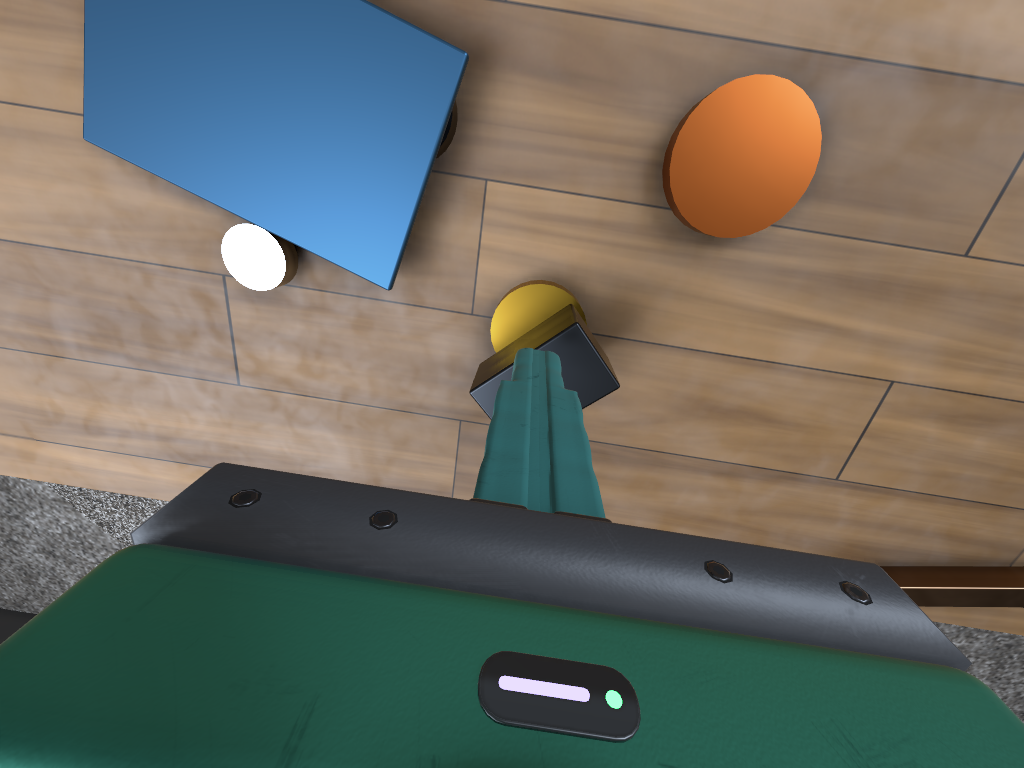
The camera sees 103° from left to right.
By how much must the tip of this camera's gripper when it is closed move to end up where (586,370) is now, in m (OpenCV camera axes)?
(0.033, -0.002, 0.036)

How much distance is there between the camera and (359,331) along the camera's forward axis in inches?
12.30

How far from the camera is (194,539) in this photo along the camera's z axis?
62 millimetres

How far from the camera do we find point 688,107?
24.3 cm

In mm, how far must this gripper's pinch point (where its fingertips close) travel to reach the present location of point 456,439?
159

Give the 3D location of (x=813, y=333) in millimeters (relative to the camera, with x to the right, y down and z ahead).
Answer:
(215, -36, 292)

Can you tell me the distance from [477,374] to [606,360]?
85mm

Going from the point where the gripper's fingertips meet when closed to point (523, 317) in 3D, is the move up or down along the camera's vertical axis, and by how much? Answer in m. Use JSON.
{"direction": "up", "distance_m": 0.040}

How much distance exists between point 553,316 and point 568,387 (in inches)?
2.17

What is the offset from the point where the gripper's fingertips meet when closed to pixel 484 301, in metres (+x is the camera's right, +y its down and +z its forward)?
(-0.032, -0.054, 0.089)

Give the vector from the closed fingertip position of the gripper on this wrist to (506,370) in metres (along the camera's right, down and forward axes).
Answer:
(-0.015, -0.002, 0.039)

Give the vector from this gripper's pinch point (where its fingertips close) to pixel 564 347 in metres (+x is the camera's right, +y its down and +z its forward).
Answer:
(0.019, -0.015, 0.031)

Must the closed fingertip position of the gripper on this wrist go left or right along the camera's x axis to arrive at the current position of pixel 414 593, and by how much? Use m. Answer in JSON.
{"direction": "left", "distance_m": 0.025}

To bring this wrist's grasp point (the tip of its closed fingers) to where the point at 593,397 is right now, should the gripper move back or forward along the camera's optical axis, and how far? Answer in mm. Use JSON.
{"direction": "forward", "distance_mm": 43}

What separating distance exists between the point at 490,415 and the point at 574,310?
85 millimetres

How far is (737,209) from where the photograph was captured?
0.25 m

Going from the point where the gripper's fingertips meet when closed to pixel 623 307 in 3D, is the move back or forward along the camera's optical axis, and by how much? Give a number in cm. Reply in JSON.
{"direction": "forward", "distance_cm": 8.5}

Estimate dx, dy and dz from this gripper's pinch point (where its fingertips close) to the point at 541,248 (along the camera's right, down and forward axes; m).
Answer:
(0.009, -0.086, 0.072)

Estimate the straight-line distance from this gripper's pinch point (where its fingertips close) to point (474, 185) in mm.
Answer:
141

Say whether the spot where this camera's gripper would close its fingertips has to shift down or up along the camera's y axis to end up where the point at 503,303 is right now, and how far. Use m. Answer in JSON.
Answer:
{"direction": "up", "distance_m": 0.049}
